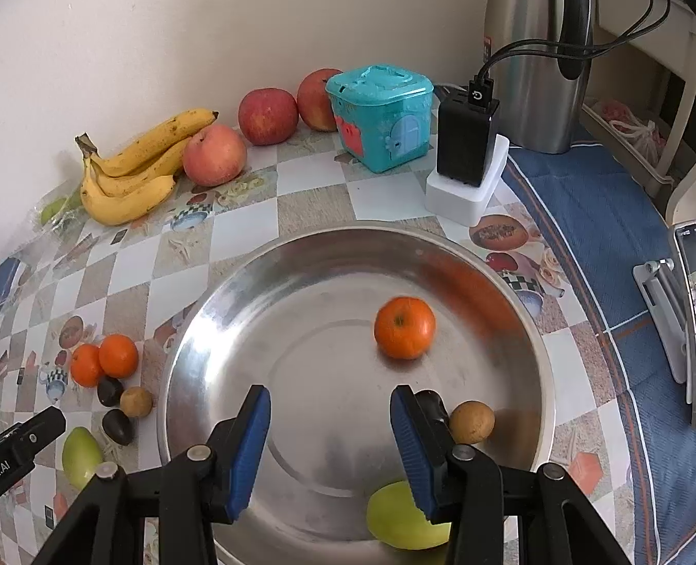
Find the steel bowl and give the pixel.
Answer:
(206, 329)

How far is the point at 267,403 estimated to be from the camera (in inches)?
4.30

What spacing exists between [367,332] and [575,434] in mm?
159

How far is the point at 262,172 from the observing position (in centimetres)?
32.0

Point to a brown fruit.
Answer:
[471, 422]

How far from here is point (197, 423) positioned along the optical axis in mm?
172

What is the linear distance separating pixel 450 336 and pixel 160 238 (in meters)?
0.291

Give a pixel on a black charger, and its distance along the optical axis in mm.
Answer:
[465,133], 190 mm

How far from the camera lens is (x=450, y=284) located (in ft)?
0.654

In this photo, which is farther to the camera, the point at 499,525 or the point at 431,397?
the point at 431,397

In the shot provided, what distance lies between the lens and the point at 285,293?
0.733ft

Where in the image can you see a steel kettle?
(535,63)

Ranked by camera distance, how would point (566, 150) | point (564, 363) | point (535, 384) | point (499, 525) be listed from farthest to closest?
point (566, 150) > point (564, 363) > point (535, 384) > point (499, 525)

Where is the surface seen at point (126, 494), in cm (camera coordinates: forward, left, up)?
(5.2, 5.6, -5.3)

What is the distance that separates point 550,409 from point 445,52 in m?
0.456

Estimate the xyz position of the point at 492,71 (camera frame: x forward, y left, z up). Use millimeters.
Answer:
(267, -163, 237)

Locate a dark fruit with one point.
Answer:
(432, 406)

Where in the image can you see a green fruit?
(401, 519)

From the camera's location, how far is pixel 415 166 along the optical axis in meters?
0.292

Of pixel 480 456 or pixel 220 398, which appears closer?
pixel 480 456

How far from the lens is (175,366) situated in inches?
6.95

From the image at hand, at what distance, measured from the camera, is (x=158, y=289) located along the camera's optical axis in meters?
0.253
